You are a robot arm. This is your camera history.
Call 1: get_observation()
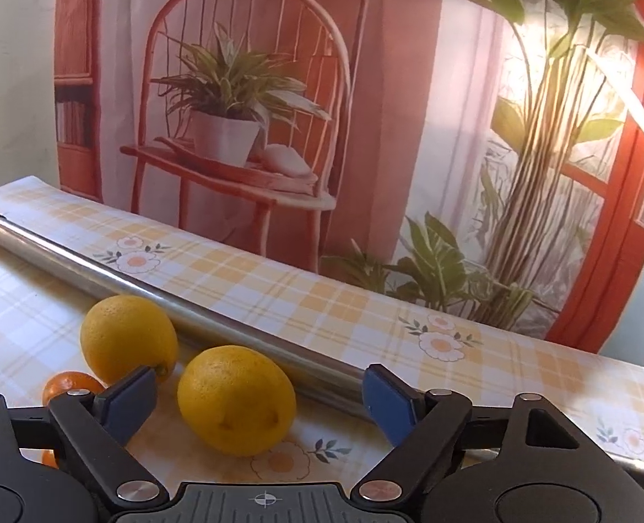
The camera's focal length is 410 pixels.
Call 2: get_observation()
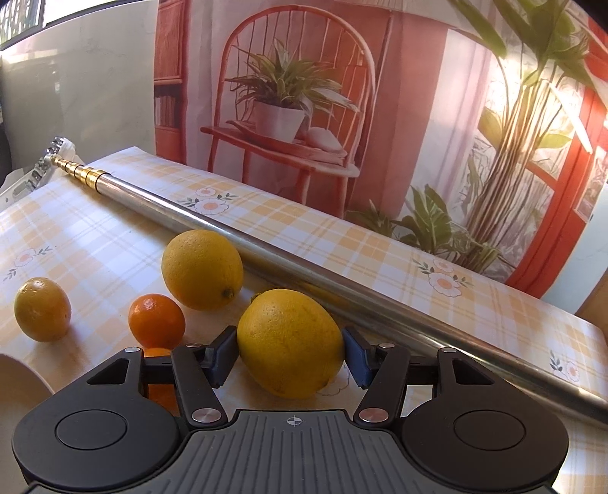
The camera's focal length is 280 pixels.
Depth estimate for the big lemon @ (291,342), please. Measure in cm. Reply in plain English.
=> It's about 10.7 cm away.
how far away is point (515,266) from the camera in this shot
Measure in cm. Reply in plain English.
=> It's about 44.1 cm away.
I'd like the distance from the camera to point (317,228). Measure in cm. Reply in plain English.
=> Roughly 30.6 cm from the viewpoint.
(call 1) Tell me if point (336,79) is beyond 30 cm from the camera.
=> Yes.
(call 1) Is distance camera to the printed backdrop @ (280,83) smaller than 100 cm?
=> Yes.
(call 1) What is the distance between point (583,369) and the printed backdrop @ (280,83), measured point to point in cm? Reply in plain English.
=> I get 55.3 cm.
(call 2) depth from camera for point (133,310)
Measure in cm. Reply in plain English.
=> 16.0 cm, roughly.
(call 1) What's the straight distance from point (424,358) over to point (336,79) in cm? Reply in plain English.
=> They're about 43.3 cm apart.
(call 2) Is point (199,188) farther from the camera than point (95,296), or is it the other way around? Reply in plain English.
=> The more distant is point (199,188).
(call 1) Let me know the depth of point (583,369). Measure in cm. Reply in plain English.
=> About 31.2 cm.
